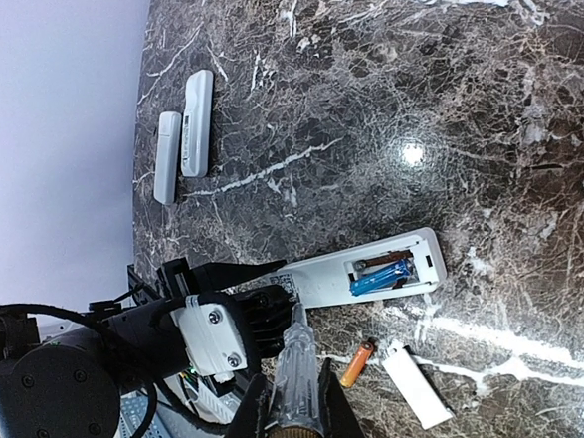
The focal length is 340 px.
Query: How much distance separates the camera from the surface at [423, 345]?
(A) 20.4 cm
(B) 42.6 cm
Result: A
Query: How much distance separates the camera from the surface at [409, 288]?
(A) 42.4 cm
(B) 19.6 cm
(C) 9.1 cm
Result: B
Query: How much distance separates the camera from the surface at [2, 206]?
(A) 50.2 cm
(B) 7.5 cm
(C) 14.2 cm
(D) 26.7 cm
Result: A
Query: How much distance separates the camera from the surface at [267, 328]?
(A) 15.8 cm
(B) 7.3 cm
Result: A
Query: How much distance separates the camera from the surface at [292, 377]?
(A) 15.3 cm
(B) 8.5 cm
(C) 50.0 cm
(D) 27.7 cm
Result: B
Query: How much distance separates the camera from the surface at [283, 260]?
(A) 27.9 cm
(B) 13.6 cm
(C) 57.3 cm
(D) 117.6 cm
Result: A
